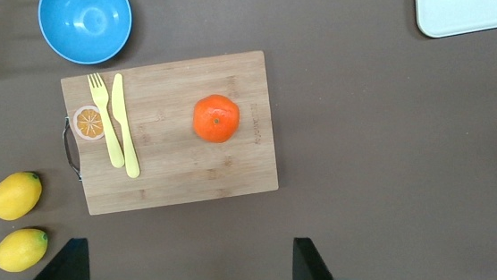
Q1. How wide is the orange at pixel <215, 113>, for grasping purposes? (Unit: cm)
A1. About 6.9 cm across.

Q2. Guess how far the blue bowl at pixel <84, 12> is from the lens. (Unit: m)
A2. 0.536 m or so.

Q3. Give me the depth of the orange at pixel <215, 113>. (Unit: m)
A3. Maybe 0.512 m.

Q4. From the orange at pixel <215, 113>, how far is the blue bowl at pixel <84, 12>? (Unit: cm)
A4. Estimated: 25.9 cm.

